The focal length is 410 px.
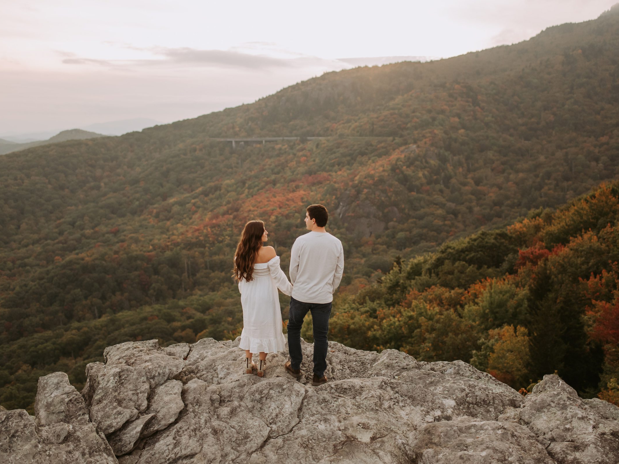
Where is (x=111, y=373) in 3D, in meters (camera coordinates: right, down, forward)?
(-2.89, 2.06, 5.94)

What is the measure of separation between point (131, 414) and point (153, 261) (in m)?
54.1

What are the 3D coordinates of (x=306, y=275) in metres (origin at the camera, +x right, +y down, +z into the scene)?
(-0.05, 0.60, 5.64)

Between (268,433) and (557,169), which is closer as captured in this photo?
(268,433)

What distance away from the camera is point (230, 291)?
4941cm

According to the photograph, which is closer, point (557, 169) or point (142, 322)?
point (142, 322)

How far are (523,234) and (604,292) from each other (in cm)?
1300

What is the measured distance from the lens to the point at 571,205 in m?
26.6

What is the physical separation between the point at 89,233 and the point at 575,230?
7181 cm

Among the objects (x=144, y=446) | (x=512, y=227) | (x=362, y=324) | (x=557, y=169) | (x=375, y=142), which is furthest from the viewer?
(x=375, y=142)

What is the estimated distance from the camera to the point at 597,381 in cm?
1069

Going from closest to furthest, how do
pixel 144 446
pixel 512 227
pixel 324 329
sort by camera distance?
pixel 144 446, pixel 324 329, pixel 512 227

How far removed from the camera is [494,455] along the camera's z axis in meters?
4.23

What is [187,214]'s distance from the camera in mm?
72749

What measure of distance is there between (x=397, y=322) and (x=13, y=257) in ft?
222

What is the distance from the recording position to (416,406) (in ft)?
18.7

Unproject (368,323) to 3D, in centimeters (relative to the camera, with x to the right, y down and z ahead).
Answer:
(201, 316, 1422)

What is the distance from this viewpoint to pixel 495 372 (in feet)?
35.6

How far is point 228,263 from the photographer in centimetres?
5581

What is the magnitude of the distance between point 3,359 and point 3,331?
8.28 meters

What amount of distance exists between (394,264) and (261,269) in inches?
898

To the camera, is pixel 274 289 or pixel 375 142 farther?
pixel 375 142

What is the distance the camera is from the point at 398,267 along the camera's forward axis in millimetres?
27306
